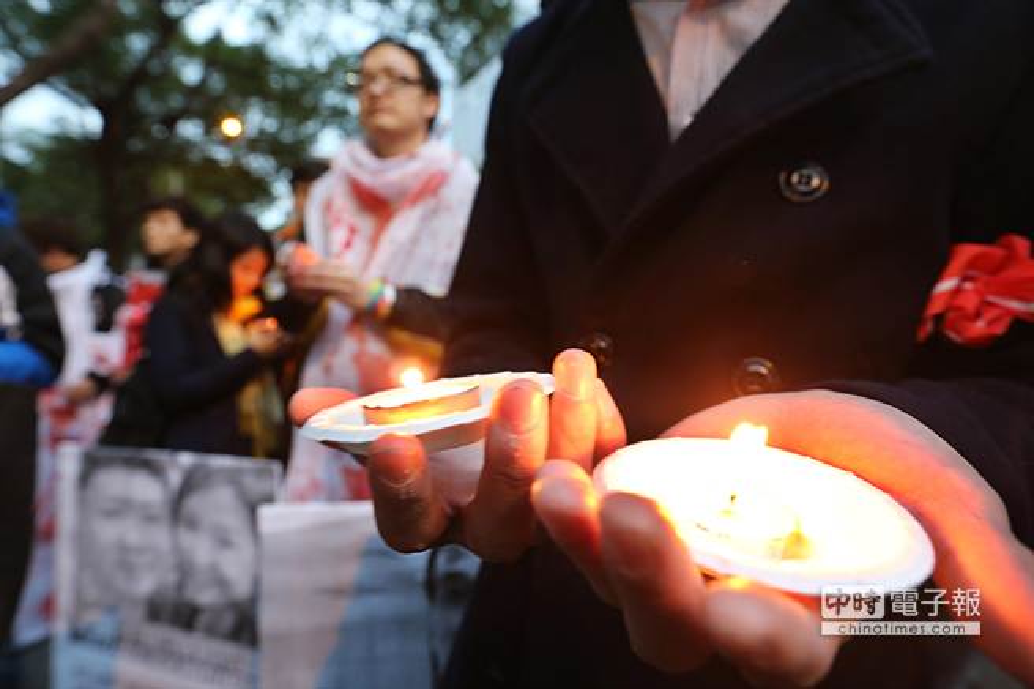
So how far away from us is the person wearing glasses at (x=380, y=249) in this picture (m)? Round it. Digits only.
1.9
